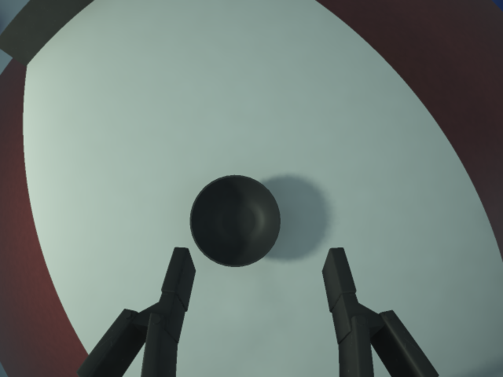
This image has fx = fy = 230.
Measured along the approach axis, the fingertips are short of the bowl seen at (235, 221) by 202 mm.
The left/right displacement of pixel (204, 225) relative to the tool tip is 85 mm left.
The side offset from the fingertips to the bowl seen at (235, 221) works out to 36 mm left.
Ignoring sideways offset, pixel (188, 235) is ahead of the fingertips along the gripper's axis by 192 mm.
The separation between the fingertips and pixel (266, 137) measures 308 mm.
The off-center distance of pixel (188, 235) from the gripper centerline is 120 mm left.
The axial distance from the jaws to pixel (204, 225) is 187 mm.
